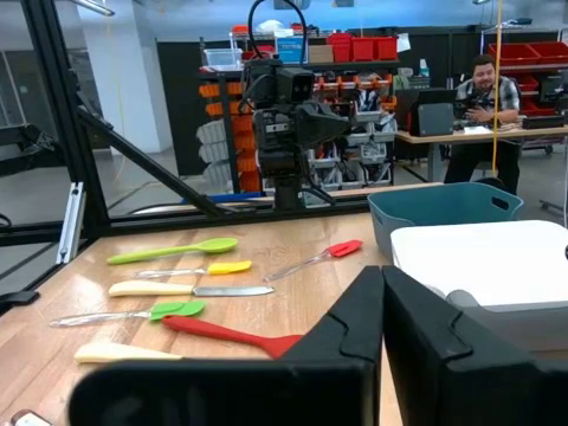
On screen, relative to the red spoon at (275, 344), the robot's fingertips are higher.
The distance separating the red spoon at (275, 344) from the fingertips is 312 mm.
